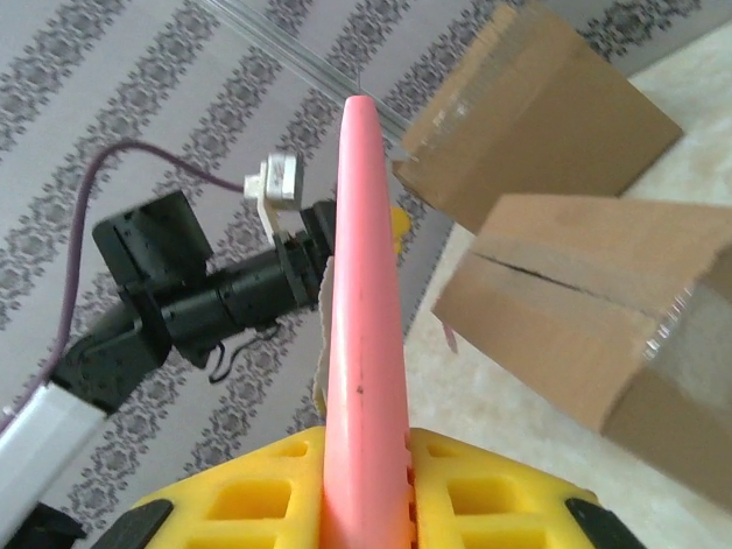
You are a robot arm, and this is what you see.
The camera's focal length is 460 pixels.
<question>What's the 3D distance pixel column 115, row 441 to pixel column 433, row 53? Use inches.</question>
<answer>Just about 32 in.</answer>
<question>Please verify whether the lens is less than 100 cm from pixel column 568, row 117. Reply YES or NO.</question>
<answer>YES</answer>
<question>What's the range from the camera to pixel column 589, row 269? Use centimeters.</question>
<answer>Its depth is about 29 cm.</answer>
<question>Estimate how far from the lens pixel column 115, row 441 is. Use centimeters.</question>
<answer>I'd estimate 72 cm.</answer>
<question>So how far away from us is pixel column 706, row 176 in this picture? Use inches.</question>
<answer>Roughly 18 in from the viewpoint.</answer>
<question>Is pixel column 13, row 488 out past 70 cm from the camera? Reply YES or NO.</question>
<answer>NO</answer>
